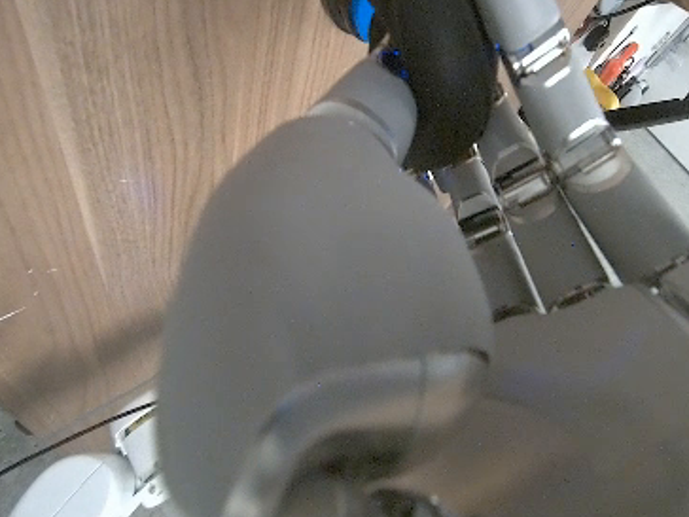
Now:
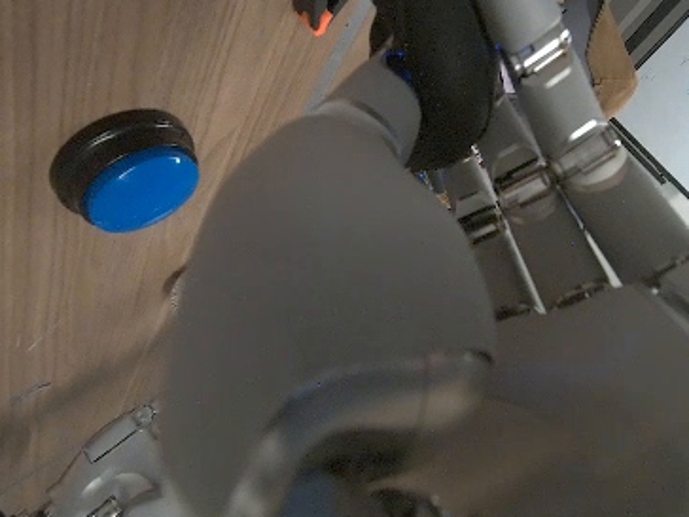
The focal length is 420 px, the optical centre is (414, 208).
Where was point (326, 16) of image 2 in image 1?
out of view
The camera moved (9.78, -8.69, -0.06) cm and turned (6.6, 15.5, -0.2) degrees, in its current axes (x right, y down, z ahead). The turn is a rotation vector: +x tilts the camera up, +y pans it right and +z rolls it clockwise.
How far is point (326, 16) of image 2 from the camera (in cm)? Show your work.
Same point in image 1: out of view, so can't triangulate
Estimated depth ≈ 29.9 cm
